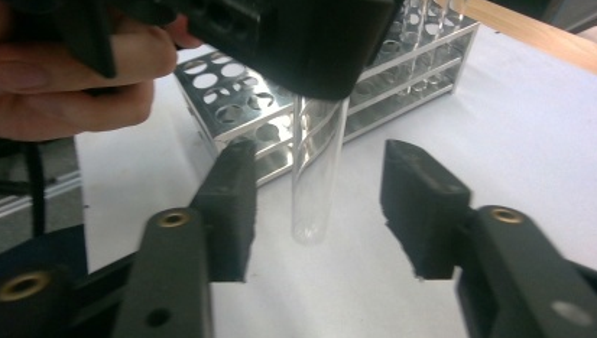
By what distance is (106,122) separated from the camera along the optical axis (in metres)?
0.136

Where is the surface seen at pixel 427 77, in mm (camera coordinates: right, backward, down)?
(115, -281, -82)

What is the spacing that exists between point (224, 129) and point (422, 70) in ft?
0.608

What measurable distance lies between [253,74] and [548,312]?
0.743 ft

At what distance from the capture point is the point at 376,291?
202mm

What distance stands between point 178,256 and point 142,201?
9.02 inches

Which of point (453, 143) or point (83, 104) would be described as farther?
point (453, 143)

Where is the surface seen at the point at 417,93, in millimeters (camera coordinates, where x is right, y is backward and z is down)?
(113, -299, -72)

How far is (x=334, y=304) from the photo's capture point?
0.651ft

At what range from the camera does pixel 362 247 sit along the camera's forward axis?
22.1 cm

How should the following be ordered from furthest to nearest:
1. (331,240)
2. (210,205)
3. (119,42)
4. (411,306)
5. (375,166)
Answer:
1. (375,166)
2. (331,240)
3. (411,306)
4. (119,42)
5. (210,205)

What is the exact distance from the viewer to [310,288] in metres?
0.206

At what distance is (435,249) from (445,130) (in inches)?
9.31

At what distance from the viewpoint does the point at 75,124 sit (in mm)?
134

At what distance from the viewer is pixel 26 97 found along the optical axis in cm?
13.0

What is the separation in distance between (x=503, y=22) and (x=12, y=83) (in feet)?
1.789

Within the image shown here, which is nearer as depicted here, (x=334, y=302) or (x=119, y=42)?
(x=119, y=42)

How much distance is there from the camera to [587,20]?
148.3 cm

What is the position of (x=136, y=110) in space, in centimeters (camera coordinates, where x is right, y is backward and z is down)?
(-7.4, -14.2, -2.7)

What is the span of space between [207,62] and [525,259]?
25.1 cm

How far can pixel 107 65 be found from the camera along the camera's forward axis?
10.2 cm

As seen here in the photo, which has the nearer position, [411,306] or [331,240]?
[411,306]

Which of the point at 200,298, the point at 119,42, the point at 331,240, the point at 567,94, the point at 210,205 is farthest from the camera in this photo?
the point at 567,94
